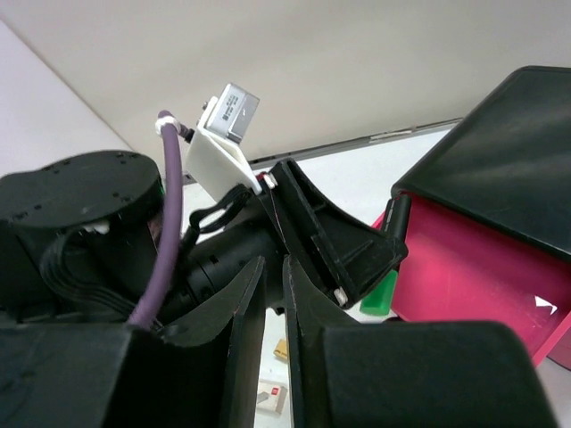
I'd like the distance from the camera to the point at 339,28. [mm]
~579 mm

What's the distance from my viewpoint to the point at 302,130, in mm?
~758 mm

Could you estimate how far the point at 325,86 is from the camera, in mm?
~667 mm

Give the depth of the point at 158,103 relative to the camera. [mm]
~795 mm

Measure how much further back the point at 263,128 is relative to the point at 506,208. [mm]
~520 mm

How long would a straight line from the point at 158,103 to the point at 555,254 be, in mm?
~786 mm

Camera-to-point at 555,254 range, in mm?
~229 mm

